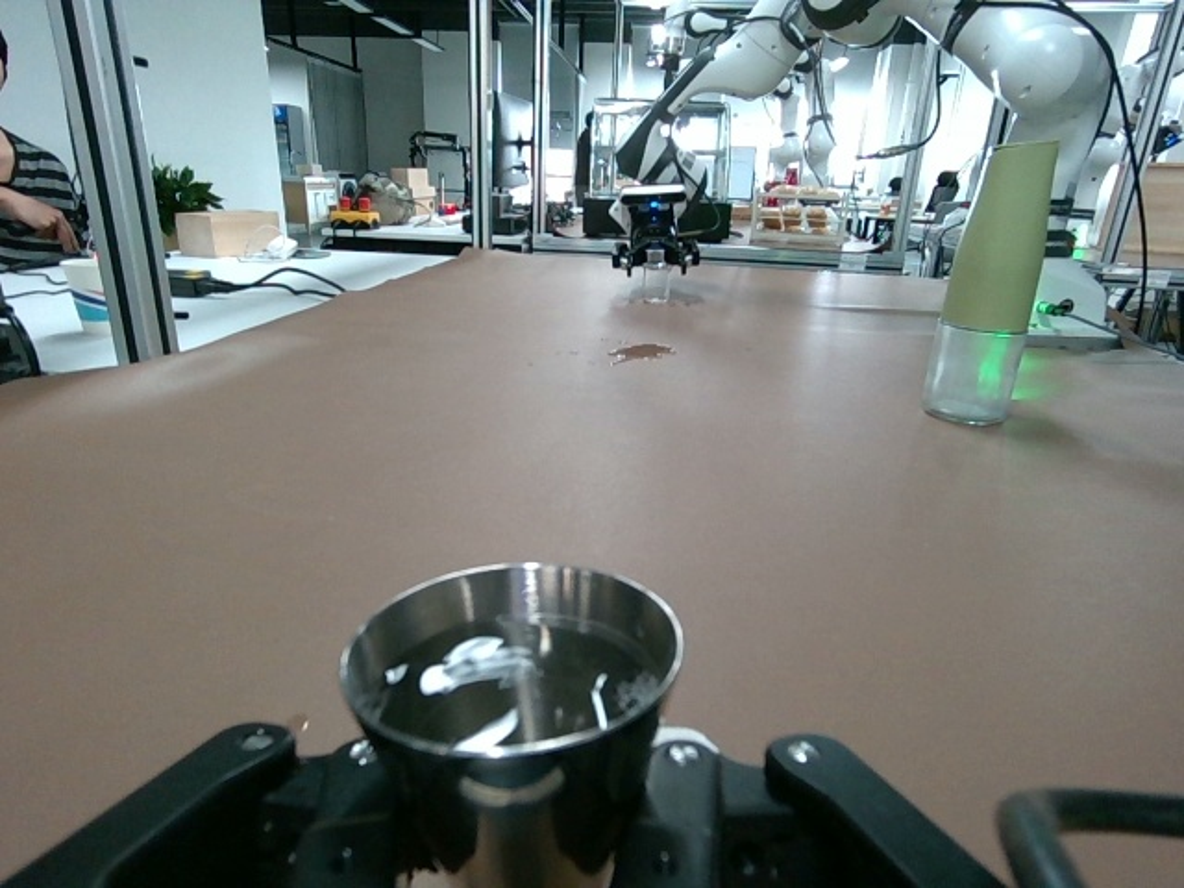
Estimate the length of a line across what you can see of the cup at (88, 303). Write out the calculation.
Actual size ≈ 8.7 cm
Endpoints: (78, 260), (96, 334)
Size in the image = √((96 − 78)² + (334 − 260)²) = 76 px
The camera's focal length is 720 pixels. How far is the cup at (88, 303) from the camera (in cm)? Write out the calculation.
Distance = focal length × actual size / size in the image = 720 × 8.7 / 76 = 82.4 cm
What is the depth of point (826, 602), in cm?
35.9
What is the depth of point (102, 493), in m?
0.437
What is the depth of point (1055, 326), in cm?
98.6
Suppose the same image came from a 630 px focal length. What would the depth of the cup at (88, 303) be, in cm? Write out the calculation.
Distance = focal length × actual size / size in the image = 630 × 8.7 / 76 = 72.1 cm
